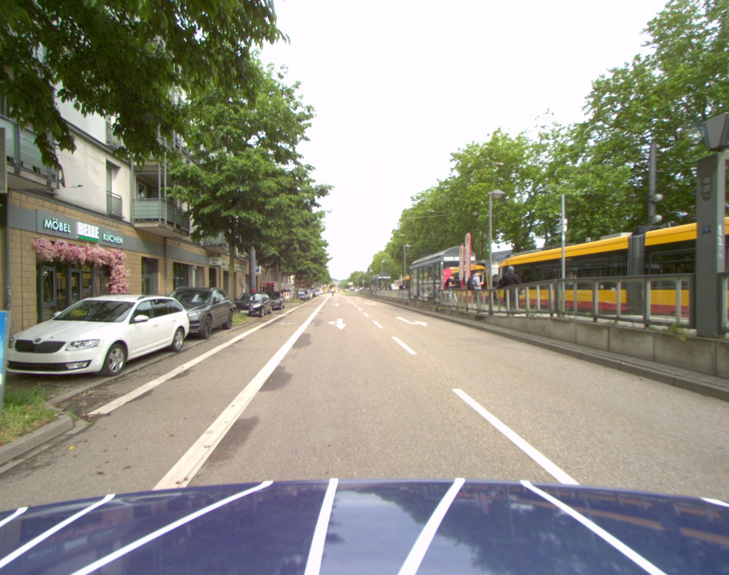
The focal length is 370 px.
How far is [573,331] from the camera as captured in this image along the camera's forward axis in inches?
340

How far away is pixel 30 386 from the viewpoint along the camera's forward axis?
6095mm

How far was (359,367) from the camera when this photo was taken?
779 cm

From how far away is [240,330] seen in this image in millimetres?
15380

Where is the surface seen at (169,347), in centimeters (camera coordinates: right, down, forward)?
(-475, 145, 865)

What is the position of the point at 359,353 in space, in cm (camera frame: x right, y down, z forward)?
(-18, 169, 949)

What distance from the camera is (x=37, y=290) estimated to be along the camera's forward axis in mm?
10698

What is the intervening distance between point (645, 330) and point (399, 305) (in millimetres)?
22317

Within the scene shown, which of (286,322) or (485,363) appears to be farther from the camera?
(286,322)

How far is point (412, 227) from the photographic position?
6685cm

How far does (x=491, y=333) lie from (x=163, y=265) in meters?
16.1

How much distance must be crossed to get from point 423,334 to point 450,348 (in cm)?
290

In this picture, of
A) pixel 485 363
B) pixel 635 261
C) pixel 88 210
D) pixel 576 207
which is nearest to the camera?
pixel 485 363

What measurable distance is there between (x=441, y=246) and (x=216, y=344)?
5729 cm

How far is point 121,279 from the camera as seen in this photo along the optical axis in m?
14.6

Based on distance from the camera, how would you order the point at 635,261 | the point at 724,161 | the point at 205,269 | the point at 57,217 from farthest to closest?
the point at 205,269, the point at 635,261, the point at 57,217, the point at 724,161

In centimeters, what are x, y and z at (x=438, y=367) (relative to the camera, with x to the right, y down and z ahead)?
(144, 163, 764)

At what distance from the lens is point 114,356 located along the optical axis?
664cm

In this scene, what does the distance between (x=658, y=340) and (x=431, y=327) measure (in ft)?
28.4

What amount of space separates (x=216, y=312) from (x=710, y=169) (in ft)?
40.3

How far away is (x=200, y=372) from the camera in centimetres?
763

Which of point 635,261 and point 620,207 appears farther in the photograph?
point 620,207

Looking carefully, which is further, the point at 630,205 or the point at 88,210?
the point at 630,205
